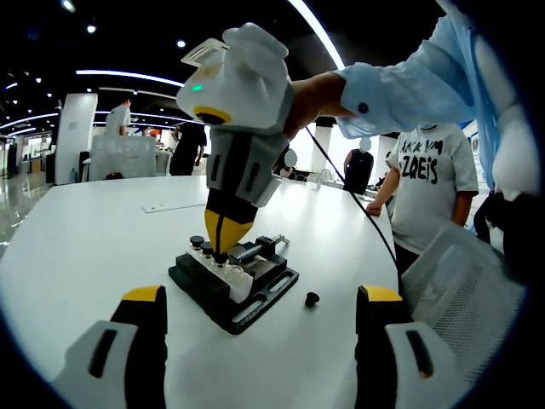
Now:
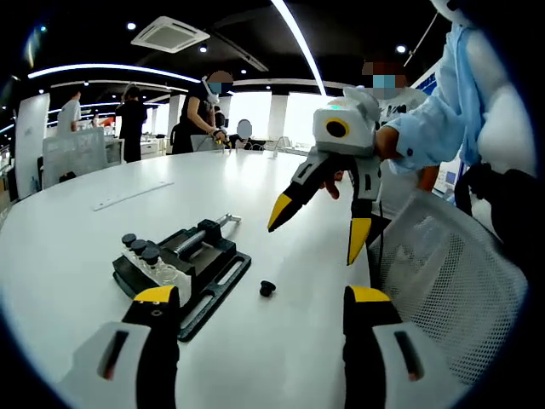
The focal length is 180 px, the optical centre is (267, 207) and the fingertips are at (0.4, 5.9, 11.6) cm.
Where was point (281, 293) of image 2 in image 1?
[323, 305]
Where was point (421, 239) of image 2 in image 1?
[444, 269]
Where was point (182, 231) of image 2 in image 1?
[238, 244]
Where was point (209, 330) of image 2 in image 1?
[256, 328]
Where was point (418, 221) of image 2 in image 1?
[443, 252]
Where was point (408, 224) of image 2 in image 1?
[434, 256]
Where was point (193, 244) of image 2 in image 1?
[252, 254]
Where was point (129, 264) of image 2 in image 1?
[192, 261]
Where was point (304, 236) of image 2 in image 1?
[345, 260]
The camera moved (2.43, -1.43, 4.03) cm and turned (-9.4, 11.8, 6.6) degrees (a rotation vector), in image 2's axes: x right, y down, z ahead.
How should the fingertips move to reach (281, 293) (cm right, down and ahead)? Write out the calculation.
Same point in image 1: (323, 305)
Lens distortion: too large to triangulate
Estimated depth ≈ 19.5 cm
Right of the camera ≈ 1.6 cm
Down from the camera ≈ 10.1 cm
Offset = (right, down, depth) − fingertips = (1.6, 10.1, 19.5) − (0.4, 5.9, 11.6) = (1.2, 4.2, 7.9) cm
Between the fingers? no
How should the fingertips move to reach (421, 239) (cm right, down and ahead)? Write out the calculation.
Same point in image 1: (444, 269)
Lens distortion: too large to triangulate
Estimated depth ≈ 19.6 cm
Right of the camera ≈ 23.3 cm
Down from the camera ≈ 4.8 cm
Offset = (right, down, depth) − fingertips = (23.3, 4.8, 19.6) − (0.4, 5.9, 11.6) = (22.9, -1.1, 8.0) cm
Between the fingers? no
